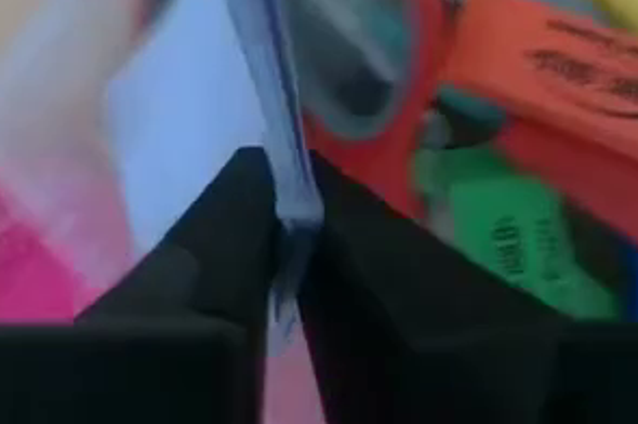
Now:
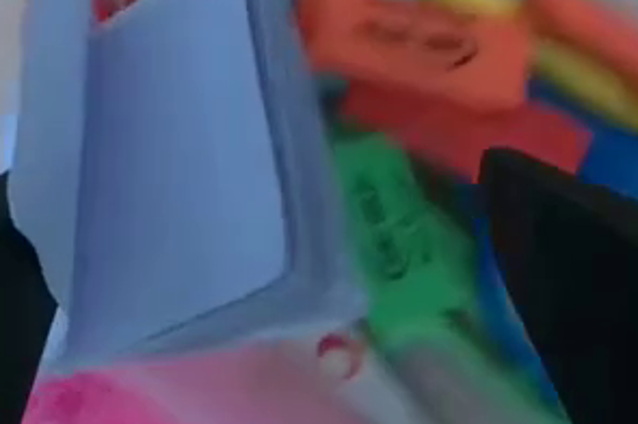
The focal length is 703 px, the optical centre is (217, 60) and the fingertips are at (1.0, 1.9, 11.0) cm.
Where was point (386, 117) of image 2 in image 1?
[547, 162]
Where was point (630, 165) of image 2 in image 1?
out of view
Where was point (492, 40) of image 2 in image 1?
out of view
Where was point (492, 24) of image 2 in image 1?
out of view
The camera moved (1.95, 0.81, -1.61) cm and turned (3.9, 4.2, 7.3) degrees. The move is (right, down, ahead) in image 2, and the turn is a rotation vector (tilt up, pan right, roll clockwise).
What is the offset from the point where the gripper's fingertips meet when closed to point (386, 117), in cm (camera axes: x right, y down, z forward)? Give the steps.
Same point in image 1: (547, 162)
Lens distortion: small
With the camera's turn undone = (547, 162) rotated by (-3.9, -4.2, -7.3) degrees = (502, 168)
Disparity in x = 502 - 386 = 116 px
Pixels from centre = 502 - 217 = 285 px
Depth = (focal length * move right - pixels from centre * move ahead) / disparity = (703 * 1.95 - 285 * (-1.61)) / 116 = (1370.85 - (-458.85)) / 116 = 1829.7 / 116 = 15.8 cm
Right of the camera = (x - centre x) * depth / focal length = (386 - 217) * 15.8 / 703 = 3.8 cm
Down from the camera = (y - centre y) * depth / focal length = (117 - 60) * 15.8 / 703 = 1.3 cm
Offset = (right, down, depth) - fingertips = (3.8, 1.3, 15.8) - (1.0, 1.9, 11.0) = (2.8, -0.6, 4.8) cm
Between the fingers? no
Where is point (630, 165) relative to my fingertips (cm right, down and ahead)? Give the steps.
Same point in image 1: out of view, so can't triangulate
Depth by eye: about 14.7 cm
Right of the camera = (x - centre x) * depth / focal length = (630 - 217) * 14.7 / 703 = 8.6 cm
Down from the camera = (y - centre y) * depth / focal length = (165 - 60) * 14.7 / 703 = 2.2 cm
Offset = (right, down, depth) - fingertips = (8.6, 2.2, 14.7) - (1.0, 1.9, 11.0) = (7.6, 0.3, 3.7) cm
Between the fingers? no
